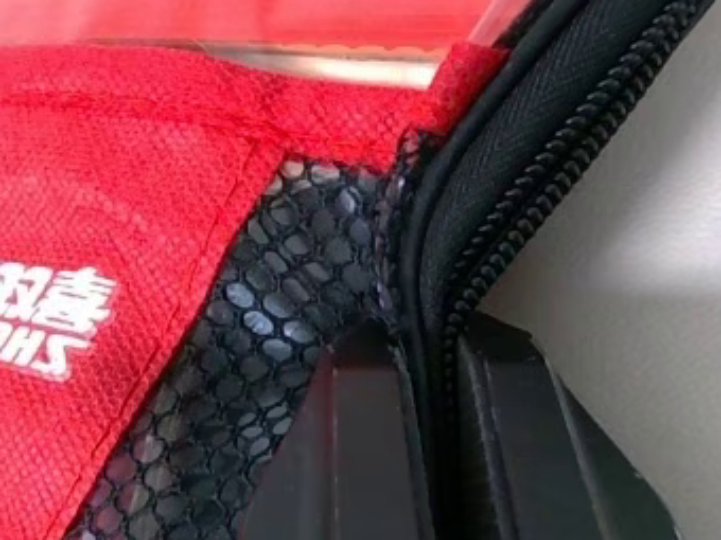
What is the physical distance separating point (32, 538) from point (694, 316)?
0.08m

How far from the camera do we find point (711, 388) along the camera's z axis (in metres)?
0.09

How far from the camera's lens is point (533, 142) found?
8.1cm

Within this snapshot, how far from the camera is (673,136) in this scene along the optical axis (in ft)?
0.33

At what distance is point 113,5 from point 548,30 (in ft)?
0.26

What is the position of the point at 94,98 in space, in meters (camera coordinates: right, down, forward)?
(-0.038, -0.024, 0.117)

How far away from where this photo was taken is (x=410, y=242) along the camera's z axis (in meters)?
0.08

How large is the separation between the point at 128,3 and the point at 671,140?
0.276 ft

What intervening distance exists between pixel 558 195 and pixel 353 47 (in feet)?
0.14

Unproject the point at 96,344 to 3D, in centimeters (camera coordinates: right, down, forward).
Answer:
(-3.4, 1.0, 10.7)

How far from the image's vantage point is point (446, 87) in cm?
8.6

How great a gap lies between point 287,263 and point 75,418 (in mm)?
34

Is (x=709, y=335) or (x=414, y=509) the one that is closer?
(x=414, y=509)

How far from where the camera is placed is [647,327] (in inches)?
3.87

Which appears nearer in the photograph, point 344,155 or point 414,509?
point 414,509

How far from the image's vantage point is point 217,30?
0.12 m

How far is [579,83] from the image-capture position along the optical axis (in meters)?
0.08

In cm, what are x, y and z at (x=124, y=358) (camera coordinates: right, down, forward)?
(-3.0, 1.1, 10.5)

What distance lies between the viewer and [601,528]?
2.53 inches

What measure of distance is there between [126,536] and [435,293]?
4.8 cm
